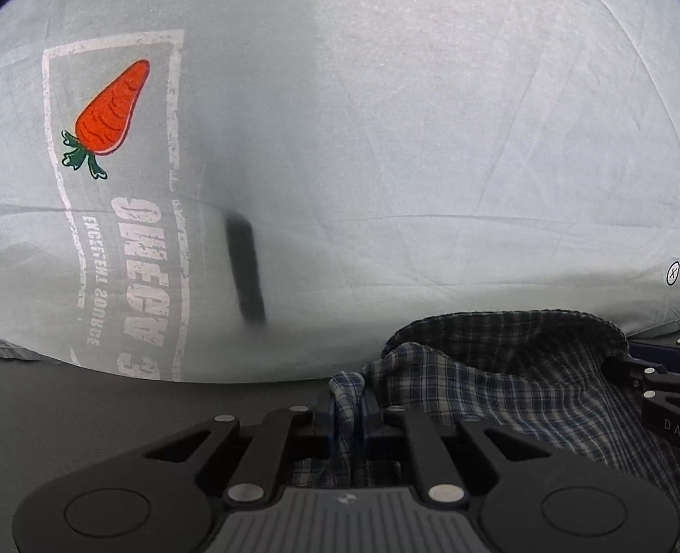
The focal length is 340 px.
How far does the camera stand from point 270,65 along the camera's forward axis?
115mm

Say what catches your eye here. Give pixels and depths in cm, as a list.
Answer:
- pale printed sheet (392, 143): 13.8 cm

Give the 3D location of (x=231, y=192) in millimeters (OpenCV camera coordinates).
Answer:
(-50, -40, 150)

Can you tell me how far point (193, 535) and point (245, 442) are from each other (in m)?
0.04

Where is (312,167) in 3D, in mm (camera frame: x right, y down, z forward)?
(-12, -48, 145)

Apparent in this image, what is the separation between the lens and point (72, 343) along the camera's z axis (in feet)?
0.60

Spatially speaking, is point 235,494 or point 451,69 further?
point 451,69

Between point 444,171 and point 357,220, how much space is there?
0.05m

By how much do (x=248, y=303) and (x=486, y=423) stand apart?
0.465 feet

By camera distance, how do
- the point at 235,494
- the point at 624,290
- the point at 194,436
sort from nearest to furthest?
the point at 235,494 → the point at 194,436 → the point at 624,290

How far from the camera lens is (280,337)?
0.629ft

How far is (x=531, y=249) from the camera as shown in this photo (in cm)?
17.5

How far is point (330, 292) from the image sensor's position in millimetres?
189

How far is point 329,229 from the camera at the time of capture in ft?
0.55

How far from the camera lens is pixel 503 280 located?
7.37 inches

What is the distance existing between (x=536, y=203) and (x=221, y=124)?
0.16m

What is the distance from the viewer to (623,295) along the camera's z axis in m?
0.20

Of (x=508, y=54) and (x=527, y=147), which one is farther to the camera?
(x=527, y=147)
